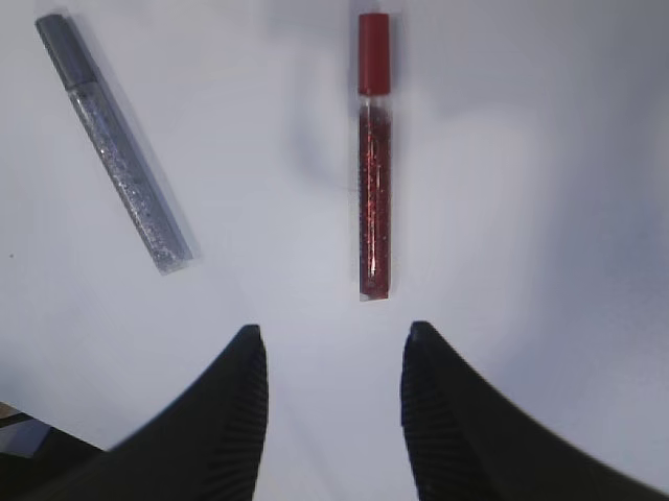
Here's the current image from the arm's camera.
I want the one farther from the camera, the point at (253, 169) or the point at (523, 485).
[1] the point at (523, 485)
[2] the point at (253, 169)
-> [2]
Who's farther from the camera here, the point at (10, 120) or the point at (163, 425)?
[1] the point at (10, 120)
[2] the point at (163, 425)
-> [1]
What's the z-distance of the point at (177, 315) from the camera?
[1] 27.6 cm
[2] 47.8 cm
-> [1]
